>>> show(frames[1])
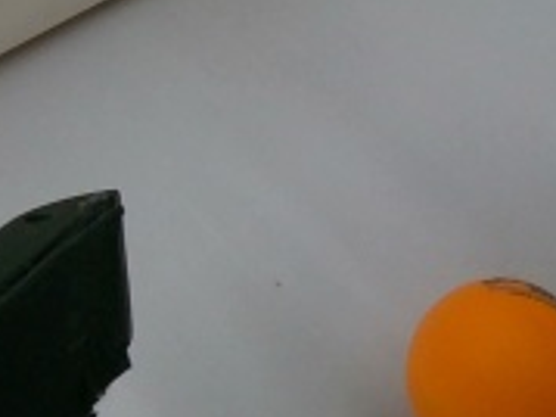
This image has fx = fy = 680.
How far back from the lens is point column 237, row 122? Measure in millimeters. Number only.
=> 217
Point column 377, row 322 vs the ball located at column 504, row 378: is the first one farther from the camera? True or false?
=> true
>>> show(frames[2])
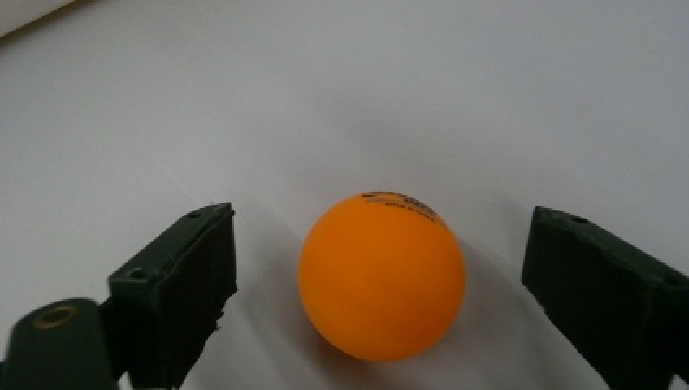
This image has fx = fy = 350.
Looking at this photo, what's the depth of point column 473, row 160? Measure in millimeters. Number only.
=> 125
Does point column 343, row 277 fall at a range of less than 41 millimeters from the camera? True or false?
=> false
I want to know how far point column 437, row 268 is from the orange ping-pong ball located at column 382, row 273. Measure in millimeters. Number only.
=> 12
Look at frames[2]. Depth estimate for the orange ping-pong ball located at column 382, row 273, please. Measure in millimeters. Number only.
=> 74
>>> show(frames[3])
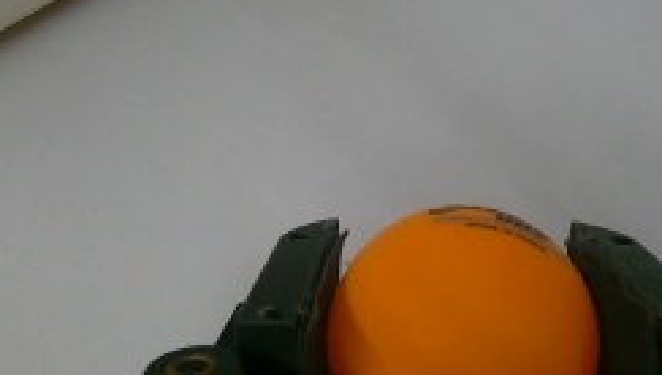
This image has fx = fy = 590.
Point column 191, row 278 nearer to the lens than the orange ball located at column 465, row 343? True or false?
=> false
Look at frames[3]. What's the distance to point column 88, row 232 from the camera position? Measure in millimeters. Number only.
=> 153
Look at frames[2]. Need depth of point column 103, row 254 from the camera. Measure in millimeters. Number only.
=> 113
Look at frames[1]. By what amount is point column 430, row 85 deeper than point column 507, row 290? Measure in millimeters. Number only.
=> 80
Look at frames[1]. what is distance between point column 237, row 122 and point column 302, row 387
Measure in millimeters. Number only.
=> 88
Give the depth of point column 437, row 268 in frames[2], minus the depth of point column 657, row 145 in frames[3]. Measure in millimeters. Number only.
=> -58
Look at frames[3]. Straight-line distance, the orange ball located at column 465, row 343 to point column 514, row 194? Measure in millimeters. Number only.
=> 79
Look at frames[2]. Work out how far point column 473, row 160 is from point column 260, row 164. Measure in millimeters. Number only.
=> 76
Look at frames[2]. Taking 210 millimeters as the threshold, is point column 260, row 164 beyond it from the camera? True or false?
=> false
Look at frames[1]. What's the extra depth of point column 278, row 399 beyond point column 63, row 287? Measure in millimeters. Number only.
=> 99
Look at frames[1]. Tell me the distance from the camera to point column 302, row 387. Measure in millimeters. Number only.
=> 166
